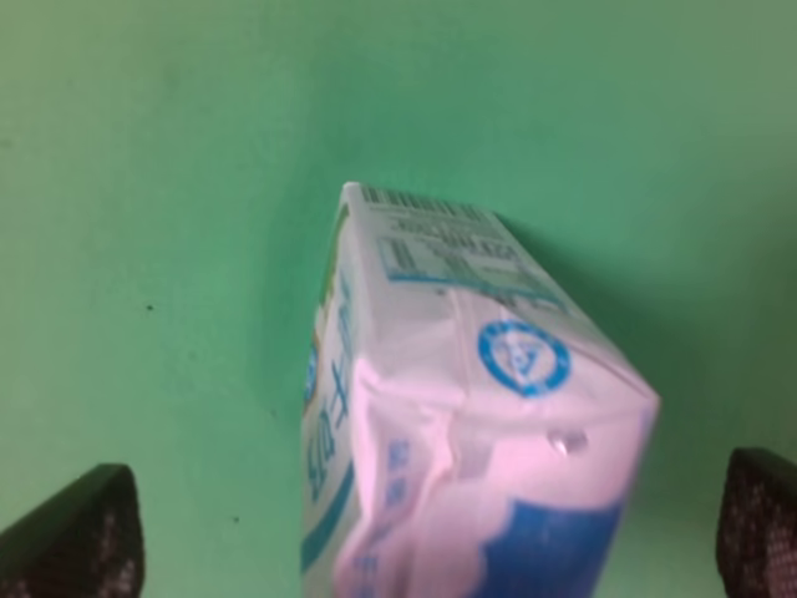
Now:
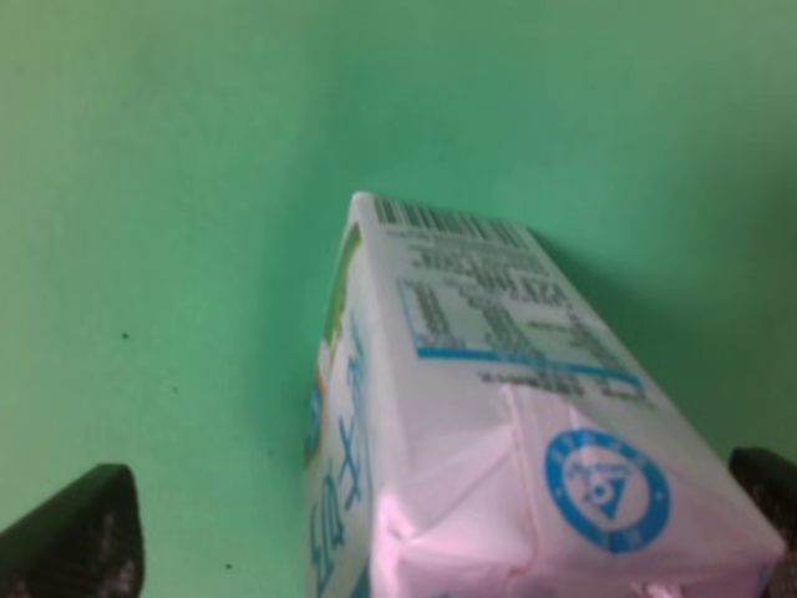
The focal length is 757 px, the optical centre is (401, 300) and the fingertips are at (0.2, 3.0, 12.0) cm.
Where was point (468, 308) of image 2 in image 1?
[433, 256]
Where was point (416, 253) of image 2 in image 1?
[394, 221]
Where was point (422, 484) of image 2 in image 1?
[386, 352]
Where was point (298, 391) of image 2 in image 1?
[297, 359]
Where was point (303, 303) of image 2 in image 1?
[301, 281]
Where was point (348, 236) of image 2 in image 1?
[339, 215]
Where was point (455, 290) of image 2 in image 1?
[423, 245]
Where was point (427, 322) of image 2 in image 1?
[398, 261]
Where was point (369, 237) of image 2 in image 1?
[356, 213]
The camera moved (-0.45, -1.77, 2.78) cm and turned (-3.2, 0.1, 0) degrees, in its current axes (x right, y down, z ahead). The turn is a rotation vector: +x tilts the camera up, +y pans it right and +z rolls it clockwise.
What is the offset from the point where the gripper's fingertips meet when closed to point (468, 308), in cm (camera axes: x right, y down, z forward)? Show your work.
Same point in image 1: (433, 256)
Lens distortion: small
Corrected for the turn = (433, 256) rotated by (3.2, -0.1, 0) degrees = (432, 213)
Parallax in y = 213 - 308 = -95 px
Pixels from centre = 213 - 300 = -87 px
Depth = (focal length · move down - pixels from centre · move ahead) / parallax = (757 · (-1.77) - (-87) · 2.78) / (-95) = (-1339.89 - (-241.86)) / (-95) = -1098.03 / (-95) = 11.6 cm
Right of the camera = (x - centre x) · depth / focal length = (468 - 401) · 11.6 / 757 = 1.0 cm
Down from the camera = (y - centre y) · depth / focal length = (308 - 300) · 11.6 / 757 = 0.1 cm
Offset = (right, down, depth) - fingertips = (1.0, 0.1, 11.6) - (0.2, 3.0, 12.0) = (0.8, -2.9, -0.4) cm
Between the fingers? no
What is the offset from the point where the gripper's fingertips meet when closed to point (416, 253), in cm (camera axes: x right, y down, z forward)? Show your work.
Same point in image 1: (394, 221)
Lens distortion: small
Corrected for the turn = (394, 221) rotated by (3.2, -0.1, 0) degrees = (393, 178)
Parallax in y = 178 - 253 = -75 px
Pixels from centre = 178 - 300 = -122 px
Depth = (focal length · move down - pixels from centre · move ahead) / parallax = (757 · (-1.77) - (-122) · 2.78) / (-75) = (-1339.89 - (-339.16)) / (-75) = -1000.73 / (-75) = 13.3 cm
Right of the camera = (x - centre x) · depth / focal length = (416 - 401) · 13.3 / 757 = 0.3 cm
Down from the camera = (y - centre y) · depth / focal length = (253 - 300) · 13.3 / 757 = -0.8 cm
Offset = (right, down, depth) - fingertips = (0.3, -0.8, 13.3) - (0.2, 3.0, 12.0) = (0.1, -3.8, 1.3) cm
Between the fingers? no
